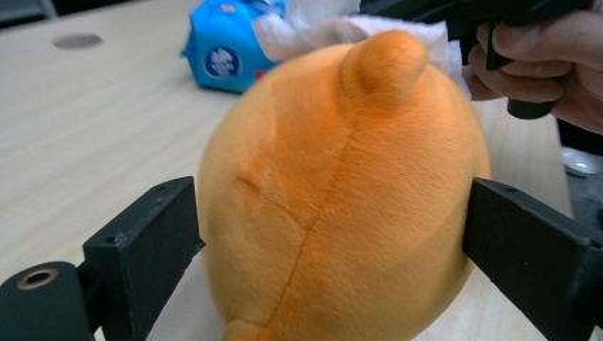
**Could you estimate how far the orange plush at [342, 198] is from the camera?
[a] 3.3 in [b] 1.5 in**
a

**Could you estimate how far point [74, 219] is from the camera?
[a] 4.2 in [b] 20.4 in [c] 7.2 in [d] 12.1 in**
c

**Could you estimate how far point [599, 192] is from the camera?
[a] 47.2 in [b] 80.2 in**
a

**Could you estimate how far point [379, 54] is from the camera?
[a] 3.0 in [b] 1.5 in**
a

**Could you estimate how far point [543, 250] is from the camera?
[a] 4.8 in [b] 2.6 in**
b

